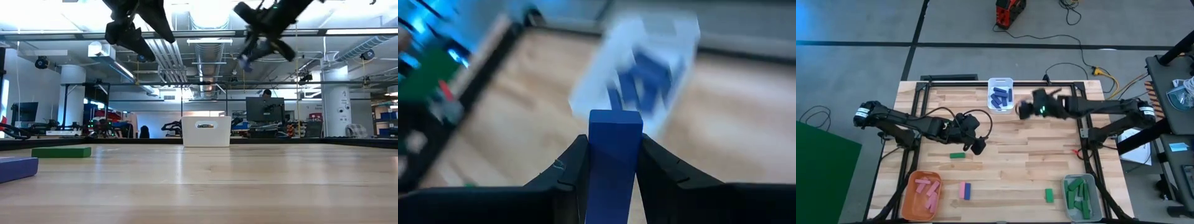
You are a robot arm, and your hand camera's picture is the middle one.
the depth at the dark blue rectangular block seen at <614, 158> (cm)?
Roughly 9.3 cm.
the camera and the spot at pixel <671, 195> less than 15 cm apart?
Yes.
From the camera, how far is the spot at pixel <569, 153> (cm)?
Roughly 8.1 cm.
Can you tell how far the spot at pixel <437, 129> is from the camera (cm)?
Roughly 50.6 cm.
